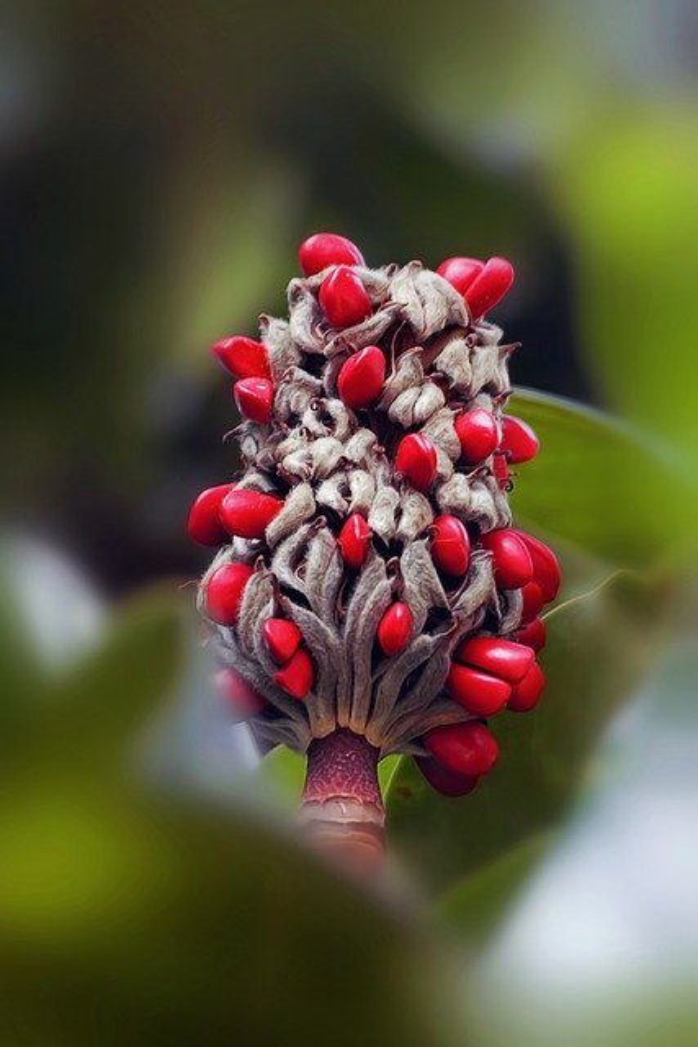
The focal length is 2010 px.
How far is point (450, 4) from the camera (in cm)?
38.6
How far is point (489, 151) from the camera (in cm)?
39.1
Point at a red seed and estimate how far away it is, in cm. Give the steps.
Location: (496, 656)
Endpoints: (456, 648), (532, 665)
Size in the image = sqrt((532 - 456)^2 + (665 - 648)^2) = 78 px
Physical size ≈ 1.3 cm
Distance from the camera = focal length * physical size / size in the image = 2010 * 1.3 / 78 = 33.5 cm
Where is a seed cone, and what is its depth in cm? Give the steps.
Location: (376, 499)
Endpoints: (371, 828), (396, 269)
Size in the image = sqrt((396 - 371)^2 + (828 - 269)^2) = 560 px
Physical size ≈ 9.2 cm
Distance from the camera = focal length * physical size / size in the image = 2010 * 9.2 / 560 = 33.0 cm
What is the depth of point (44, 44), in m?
0.313
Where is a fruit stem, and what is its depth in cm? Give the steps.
Location: (345, 802)
Endpoints: (334, 732), (357, 876)
Size in the image = sqrt((357 - 334)^2 + (876 - 732)^2) = 146 px
Physical size ≈ 2.4 cm
Distance from the camera = focal length * physical size / size in the image = 2010 * 2.4 / 146 = 33.0 cm
